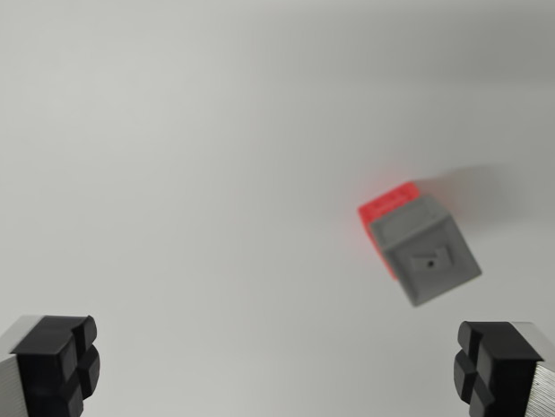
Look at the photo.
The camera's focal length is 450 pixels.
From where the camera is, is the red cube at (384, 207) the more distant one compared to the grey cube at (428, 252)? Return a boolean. true
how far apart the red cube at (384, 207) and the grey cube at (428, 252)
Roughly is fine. 8 centimetres
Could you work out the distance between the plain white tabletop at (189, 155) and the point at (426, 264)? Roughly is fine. 22 centimetres
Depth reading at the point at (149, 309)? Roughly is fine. 47 centimetres
